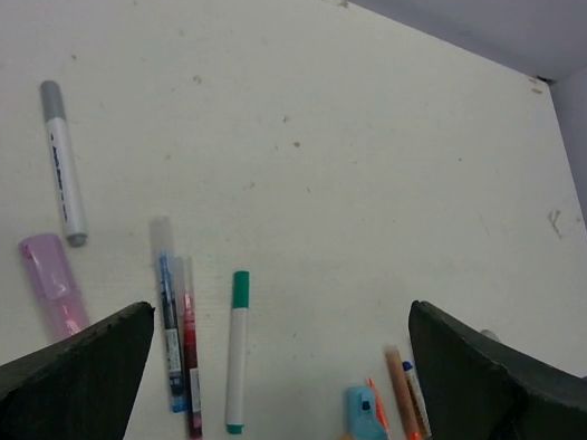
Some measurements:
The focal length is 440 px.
Input: Is the camera closer to the surface at x=436, y=231 than to the surface at x=252, y=235?
Output: no
Input: Where along the depth axis is the surface at x=386, y=141, counting from the camera? In mm, please.
Output: 495 millimetres
Input: Say whether the surface at x=480, y=56 is located less than 400 millimetres from the camera that shot this.
Output: no
Input: Work out how far the surface at x=38, y=45 is from the camera's viewpoint. In mm, please.
Output: 334 millimetres
Input: I need to know which of the surface at x=469, y=149 and the surface at x=330, y=180 is farther from the camera.
Output: the surface at x=469, y=149
Input: How far is it from the surface at x=386, y=141 over to the surface at x=436, y=231? In mm, please.
Output: 118 millimetres
